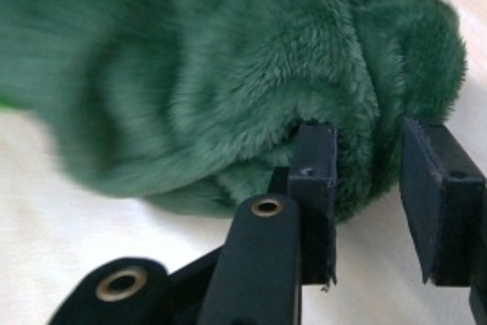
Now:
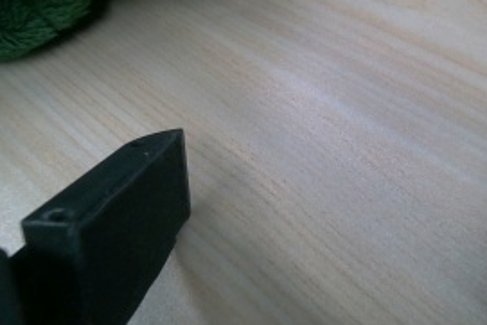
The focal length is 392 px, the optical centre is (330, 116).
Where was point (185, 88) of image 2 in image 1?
[366, 253]
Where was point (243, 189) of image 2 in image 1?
out of view
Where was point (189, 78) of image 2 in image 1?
[369, 242]
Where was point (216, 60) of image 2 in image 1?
[393, 229]
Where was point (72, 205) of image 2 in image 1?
on the gripper
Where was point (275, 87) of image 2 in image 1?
hidden
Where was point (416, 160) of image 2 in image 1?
out of view
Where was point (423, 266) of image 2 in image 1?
out of view
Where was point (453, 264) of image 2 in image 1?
out of view
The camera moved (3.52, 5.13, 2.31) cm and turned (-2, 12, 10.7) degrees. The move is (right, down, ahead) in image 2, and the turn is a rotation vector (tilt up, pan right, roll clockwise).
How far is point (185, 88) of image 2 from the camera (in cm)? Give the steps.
Same point in image 1: (366, 253)
Lens distortion: small
Corrected for the turn = (366, 253) rotated by (2, -12, -10.7) degrees = (307, 236)
Parallax in y = 236 - 88 = 148 px
Pixels from centre = 236 - 116 = 120 px
Depth = (focal length * move down - pixels from centre * move ahead) / parallax = (392 * 5.13 - 120 * 2.31) / 148 = (2010.96 - 277.2) / 148 = 1733.76 / 148 = 11.7 cm
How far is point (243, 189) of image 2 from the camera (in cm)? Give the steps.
Same point in image 1: out of view, so can't triangulate
Depth: about 10.3 cm
